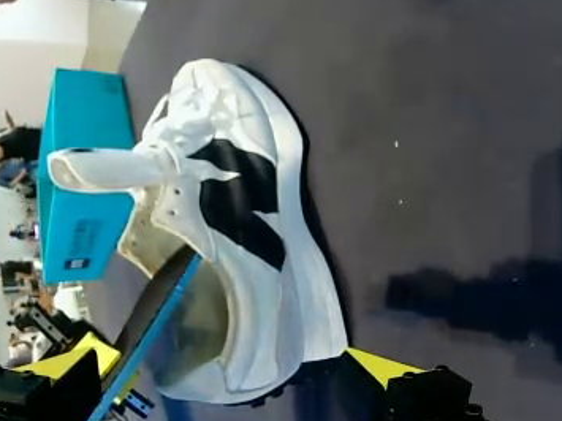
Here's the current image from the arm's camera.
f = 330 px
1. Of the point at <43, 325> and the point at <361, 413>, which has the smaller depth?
point at <361, 413>
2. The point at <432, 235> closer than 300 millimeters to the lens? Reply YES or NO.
YES
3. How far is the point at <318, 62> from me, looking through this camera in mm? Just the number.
237
